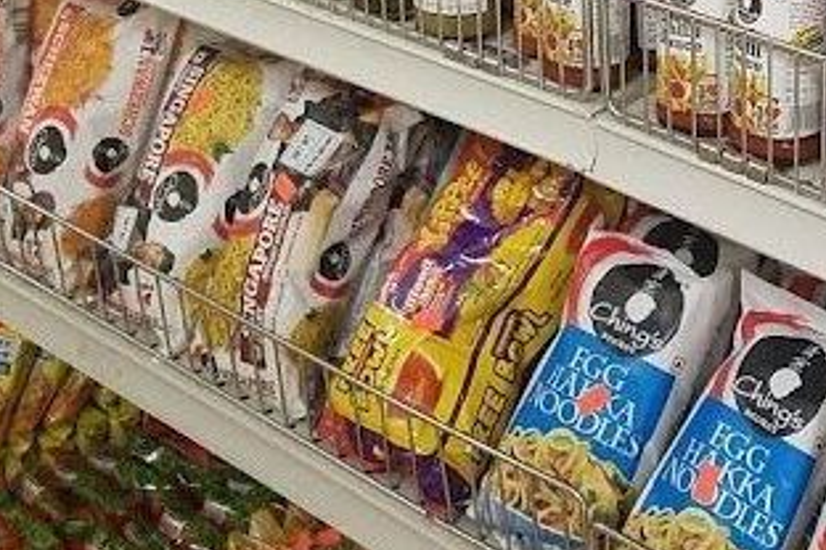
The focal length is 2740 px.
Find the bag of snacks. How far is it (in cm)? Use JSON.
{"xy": [461, 315], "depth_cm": 144.1}
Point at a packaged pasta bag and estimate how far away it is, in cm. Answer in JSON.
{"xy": [607, 387], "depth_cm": 137.5}
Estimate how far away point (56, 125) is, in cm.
169.1
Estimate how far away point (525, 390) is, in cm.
141.5
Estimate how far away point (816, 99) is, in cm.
125.3
